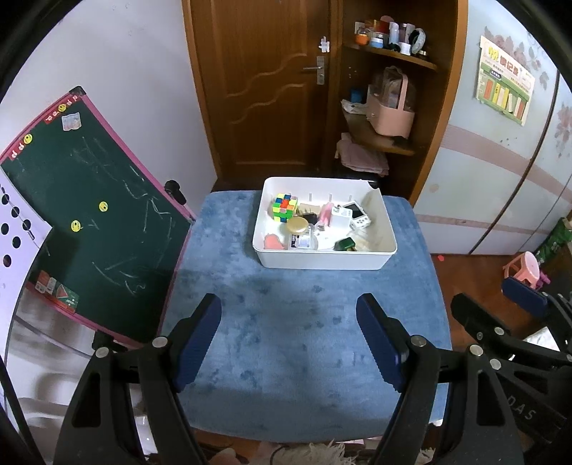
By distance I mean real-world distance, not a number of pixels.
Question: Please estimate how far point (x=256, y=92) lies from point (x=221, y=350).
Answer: 52.2 inches

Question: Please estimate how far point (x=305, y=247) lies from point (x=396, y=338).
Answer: 15.9 inches

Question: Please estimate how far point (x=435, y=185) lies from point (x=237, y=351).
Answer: 39.4 inches

